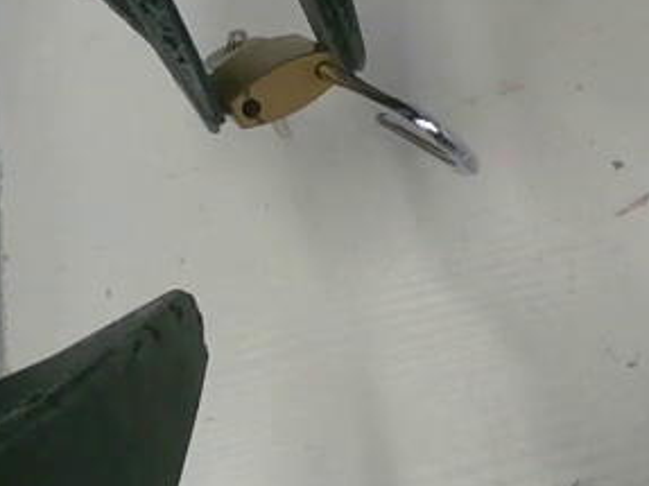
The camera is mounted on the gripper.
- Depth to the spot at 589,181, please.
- The image puts the spot at 589,181 at a depth of 12.0 inches.
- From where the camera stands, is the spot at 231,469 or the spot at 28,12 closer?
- Looking at the spot at 231,469 and the spot at 28,12, what sits nearer the lens is the spot at 231,469.
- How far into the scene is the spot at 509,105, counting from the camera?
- The distance from the camera to the spot at 509,105 is 12.7 inches.
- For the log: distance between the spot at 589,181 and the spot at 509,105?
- Measured in 3D, the distance from the spot at 589,181 to the spot at 509,105 is 1.7 inches.
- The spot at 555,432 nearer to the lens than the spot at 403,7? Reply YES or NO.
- YES.
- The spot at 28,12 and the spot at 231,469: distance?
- Taking depth into account, the spot at 28,12 and the spot at 231,469 are 8.8 inches apart.
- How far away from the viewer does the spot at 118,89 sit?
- The spot at 118,89 sits 14.7 inches from the camera.
